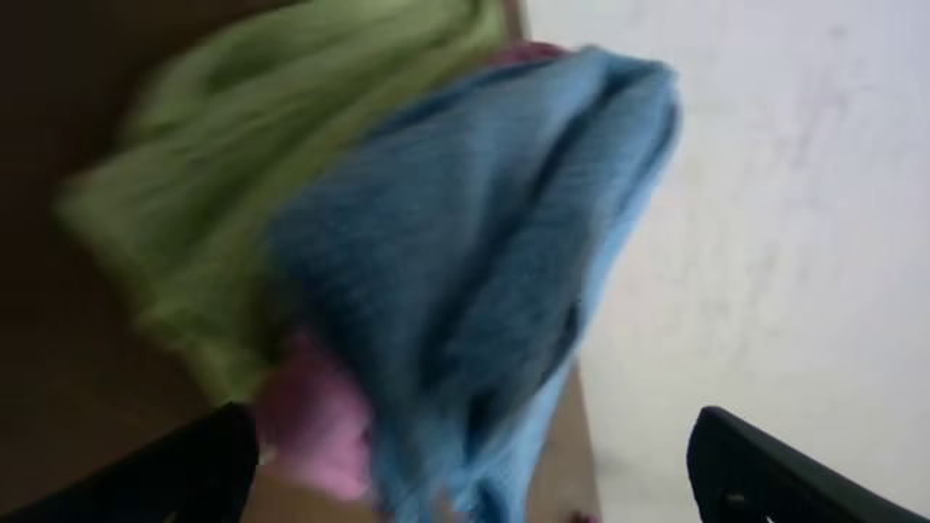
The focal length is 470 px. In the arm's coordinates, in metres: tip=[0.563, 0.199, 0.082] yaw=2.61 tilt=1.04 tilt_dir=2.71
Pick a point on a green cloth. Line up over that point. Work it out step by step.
Green cloth: pixel (253, 111)
Spot straight below the gripper: (338, 377)
Error right in the image: about 0.011 m (measured parallel to the ground, though from here the point appears left of the landing spot)
Error up in the image: about 0.059 m
Image right, in the arm's axes = (cos(yaw), sin(yaw)) = (cos(2.61), sin(2.61)) = (-0.862, 0.507)
Image up, in the arm's axes = (-sin(yaw), cos(yaw)) = (-0.507, -0.862)
Move = error right * image right + error up * image up = 0.011 * (-0.862, 0.507) + 0.059 * (-0.507, -0.862) = (-0.039, -0.045) m
Goal = tip + move = (0.563, 0.199) + (-0.039, -0.045) = (0.524, 0.154) m
Length of the move = sqrt((-0.039)^2 + (-0.045)^2) = 0.060 m
Lined up to begin with (within 0.02 m)? 0.060 >= 0.02, so no
